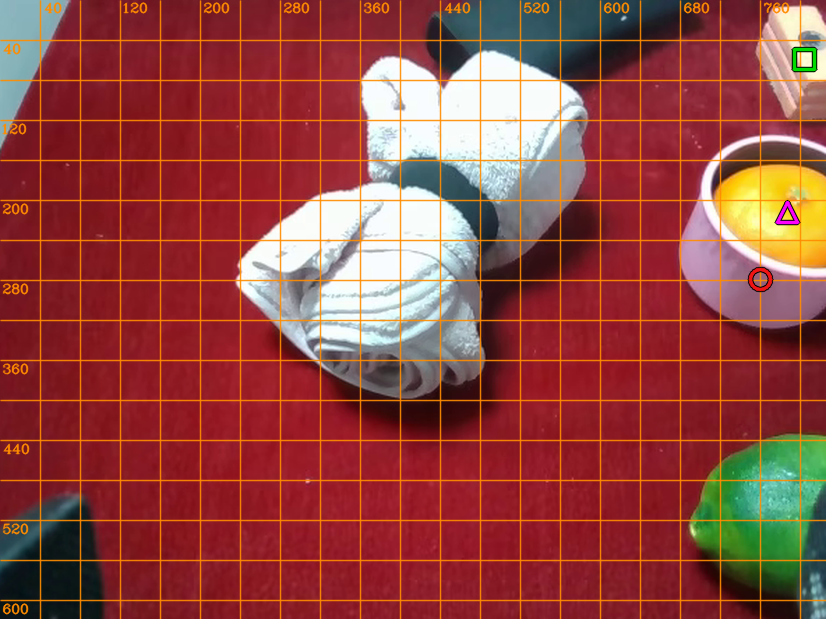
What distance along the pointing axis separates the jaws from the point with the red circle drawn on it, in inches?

9.3 inches

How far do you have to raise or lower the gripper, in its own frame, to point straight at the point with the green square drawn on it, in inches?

2.3 inches up

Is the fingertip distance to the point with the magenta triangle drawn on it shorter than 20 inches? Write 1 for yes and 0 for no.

1

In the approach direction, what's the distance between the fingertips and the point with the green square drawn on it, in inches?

14.7 inches

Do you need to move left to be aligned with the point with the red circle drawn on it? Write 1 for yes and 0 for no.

0

